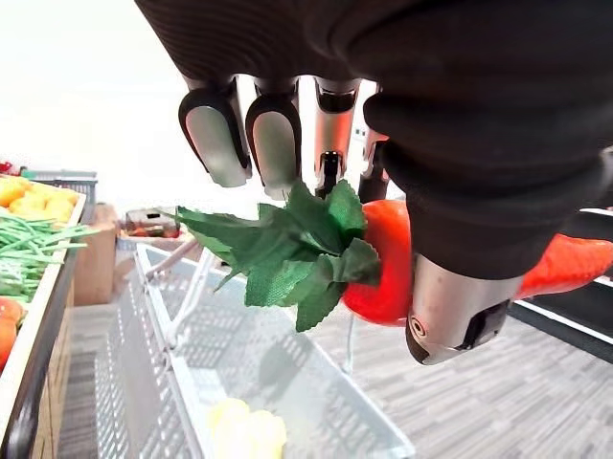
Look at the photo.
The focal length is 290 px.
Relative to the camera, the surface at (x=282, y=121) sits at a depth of 0.10 m.
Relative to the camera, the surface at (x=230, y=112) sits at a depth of 0.10 m.
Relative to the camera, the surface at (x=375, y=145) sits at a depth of 0.14 m.
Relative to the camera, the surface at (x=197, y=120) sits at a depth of 0.10 m.
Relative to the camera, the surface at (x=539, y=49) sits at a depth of 0.04 m.
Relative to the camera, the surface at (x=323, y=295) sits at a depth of 0.10 m.
